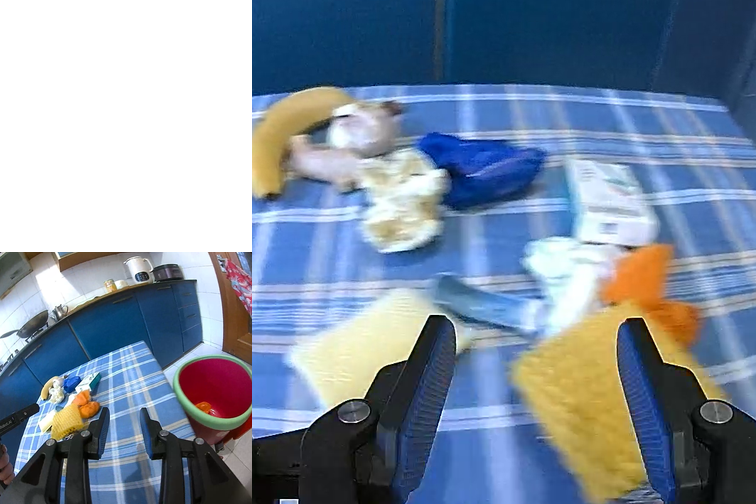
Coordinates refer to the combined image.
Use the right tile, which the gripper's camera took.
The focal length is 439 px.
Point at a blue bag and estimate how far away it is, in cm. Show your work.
Location: (486, 168)
Opposite edges: (473, 207), (481, 140)
Apparent size = √((481 − 473)² + (207 − 140)²) = 67 px
True size ≈ 5.0 cm
Distance from the camera = focal length × true size / apparent size = 439 × 5.0 / 67 = 32.8 cm
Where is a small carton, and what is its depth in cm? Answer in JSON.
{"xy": [607, 197], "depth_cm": 28.8}
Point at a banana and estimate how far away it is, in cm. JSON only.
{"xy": [280, 139], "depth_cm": 31.0}
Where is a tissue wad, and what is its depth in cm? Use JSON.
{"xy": [400, 203], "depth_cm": 25.6}
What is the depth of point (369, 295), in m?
0.250
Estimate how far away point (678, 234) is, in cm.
32.0
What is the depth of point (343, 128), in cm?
31.9
